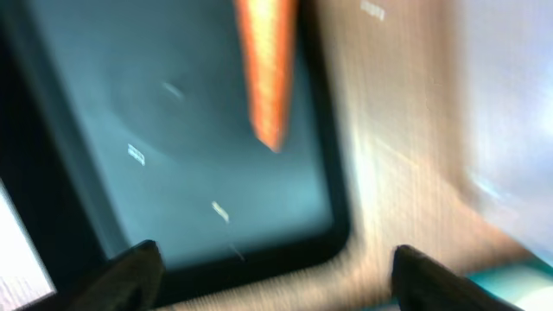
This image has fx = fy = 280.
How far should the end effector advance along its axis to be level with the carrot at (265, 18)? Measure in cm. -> 10.0
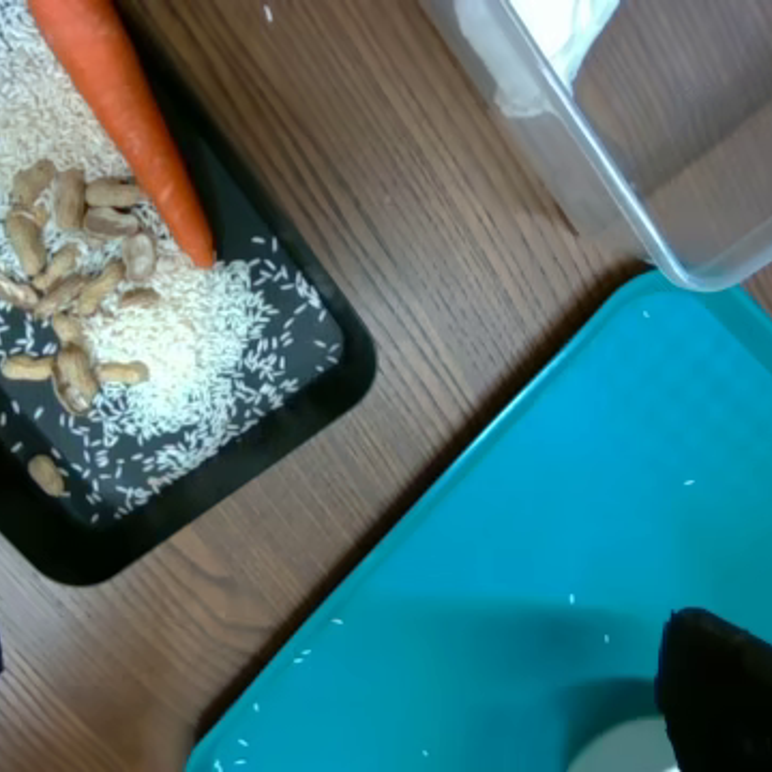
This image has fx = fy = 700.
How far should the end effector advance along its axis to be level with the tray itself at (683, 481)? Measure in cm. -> 24.9
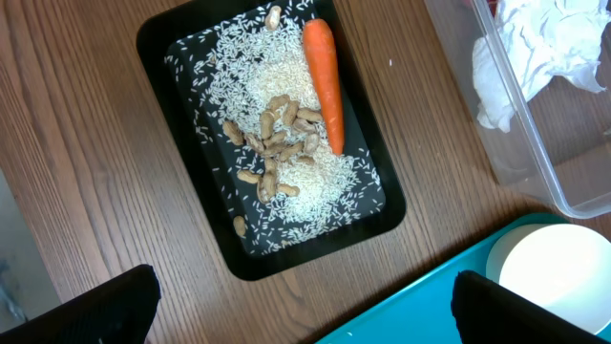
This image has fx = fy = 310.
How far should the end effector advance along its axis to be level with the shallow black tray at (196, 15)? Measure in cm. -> 27.0
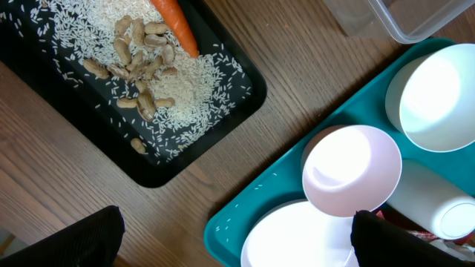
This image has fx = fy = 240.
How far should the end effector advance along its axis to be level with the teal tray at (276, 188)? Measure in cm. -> 19.7
